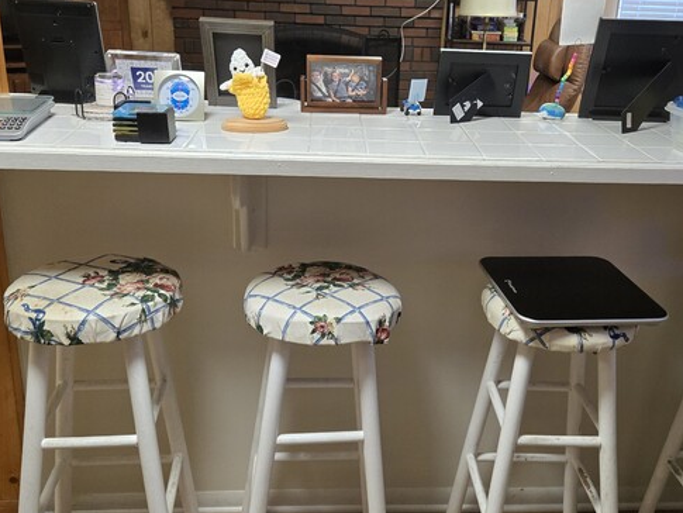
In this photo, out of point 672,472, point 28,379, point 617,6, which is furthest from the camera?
point 617,6

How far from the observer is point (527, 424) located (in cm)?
179

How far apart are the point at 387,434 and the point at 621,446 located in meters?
0.61

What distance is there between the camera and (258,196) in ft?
5.00

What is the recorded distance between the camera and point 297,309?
1.28 m

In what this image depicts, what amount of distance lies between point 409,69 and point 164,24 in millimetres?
1853

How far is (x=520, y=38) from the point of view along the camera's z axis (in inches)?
202

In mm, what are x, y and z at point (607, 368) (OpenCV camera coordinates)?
(513, 216, 1334)

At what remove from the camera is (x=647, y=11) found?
5380 mm

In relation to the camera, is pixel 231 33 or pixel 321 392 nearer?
pixel 231 33

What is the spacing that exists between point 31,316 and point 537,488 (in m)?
1.29

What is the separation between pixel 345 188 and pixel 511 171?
43 cm

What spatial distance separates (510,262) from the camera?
147 cm

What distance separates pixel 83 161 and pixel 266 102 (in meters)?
0.37

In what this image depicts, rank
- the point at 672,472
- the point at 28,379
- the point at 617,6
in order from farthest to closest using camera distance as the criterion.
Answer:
the point at 617,6 → the point at 672,472 → the point at 28,379

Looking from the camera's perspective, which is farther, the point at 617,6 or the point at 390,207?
the point at 617,6

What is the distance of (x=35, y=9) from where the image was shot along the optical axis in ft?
4.80

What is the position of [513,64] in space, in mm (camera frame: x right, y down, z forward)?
(382, -428, 1523)

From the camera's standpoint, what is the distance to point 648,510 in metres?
1.73

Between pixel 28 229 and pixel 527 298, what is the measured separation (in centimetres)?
108

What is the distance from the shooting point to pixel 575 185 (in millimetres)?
1540

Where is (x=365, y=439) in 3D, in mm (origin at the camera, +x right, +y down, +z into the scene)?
(48, 346, 1365)
